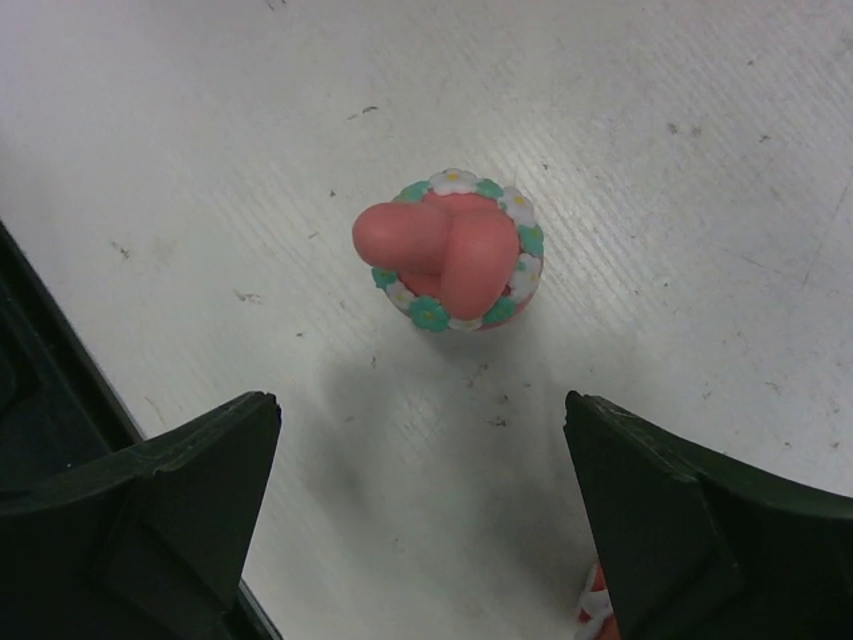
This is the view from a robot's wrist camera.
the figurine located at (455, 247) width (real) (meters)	0.040
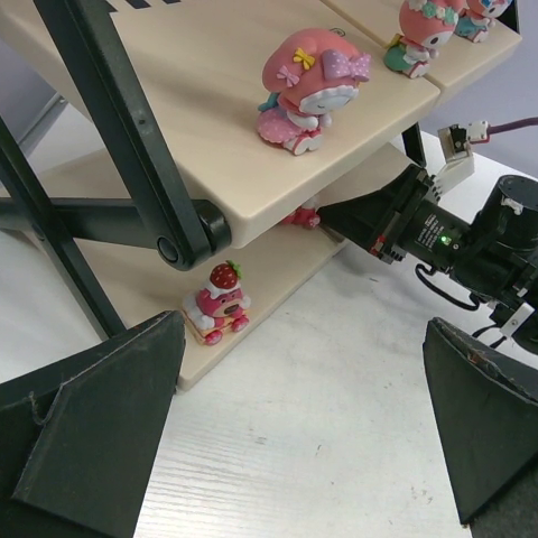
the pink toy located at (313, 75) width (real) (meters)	0.037
